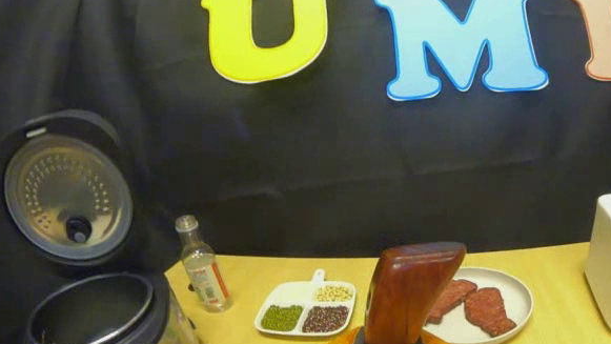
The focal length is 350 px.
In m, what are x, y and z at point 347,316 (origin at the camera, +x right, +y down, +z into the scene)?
(0.057, 0.258, 0.489)

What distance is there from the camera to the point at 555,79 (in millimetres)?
594

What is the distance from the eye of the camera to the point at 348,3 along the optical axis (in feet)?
2.243

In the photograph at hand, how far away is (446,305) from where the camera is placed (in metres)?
0.436

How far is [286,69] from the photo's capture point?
2.354ft

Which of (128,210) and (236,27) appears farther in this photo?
(236,27)

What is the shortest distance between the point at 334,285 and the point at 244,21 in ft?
2.234

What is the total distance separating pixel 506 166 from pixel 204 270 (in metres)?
0.679

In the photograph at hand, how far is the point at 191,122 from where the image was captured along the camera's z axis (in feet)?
2.615

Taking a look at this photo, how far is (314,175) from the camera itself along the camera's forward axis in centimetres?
77.0

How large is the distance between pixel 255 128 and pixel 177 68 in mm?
285

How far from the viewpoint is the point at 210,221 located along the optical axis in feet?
2.752

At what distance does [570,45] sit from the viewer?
1.855 ft

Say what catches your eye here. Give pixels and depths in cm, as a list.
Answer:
- small bottle [203,278]: 57.4 cm
- dark wooden spoon [403,299]: 9.7 cm

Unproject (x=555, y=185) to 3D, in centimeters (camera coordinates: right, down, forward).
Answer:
(58.3, 3.0, 63.8)

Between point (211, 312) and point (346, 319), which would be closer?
point (346, 319)

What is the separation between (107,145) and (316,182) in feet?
1.613
